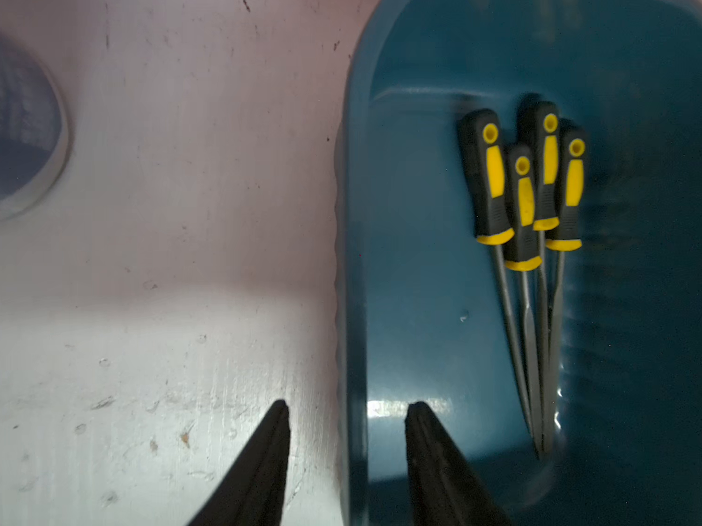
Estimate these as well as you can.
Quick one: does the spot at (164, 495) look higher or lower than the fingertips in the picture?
lower

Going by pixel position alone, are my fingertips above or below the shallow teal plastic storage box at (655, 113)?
below

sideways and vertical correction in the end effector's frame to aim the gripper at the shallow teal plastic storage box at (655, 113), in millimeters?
right 140, up 73

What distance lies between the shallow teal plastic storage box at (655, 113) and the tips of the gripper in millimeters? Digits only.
181

